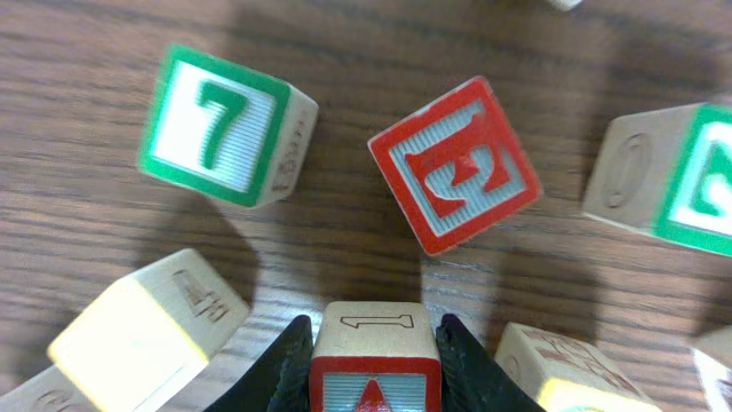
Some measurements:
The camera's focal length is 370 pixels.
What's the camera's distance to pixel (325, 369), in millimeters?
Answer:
79 mm
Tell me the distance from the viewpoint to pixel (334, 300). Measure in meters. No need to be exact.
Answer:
0.12 m
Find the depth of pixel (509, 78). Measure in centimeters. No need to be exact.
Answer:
11 cm
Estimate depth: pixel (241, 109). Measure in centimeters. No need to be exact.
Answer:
8 cm
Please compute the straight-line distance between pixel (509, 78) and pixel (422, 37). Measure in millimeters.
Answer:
28 mm
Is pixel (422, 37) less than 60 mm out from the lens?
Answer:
no
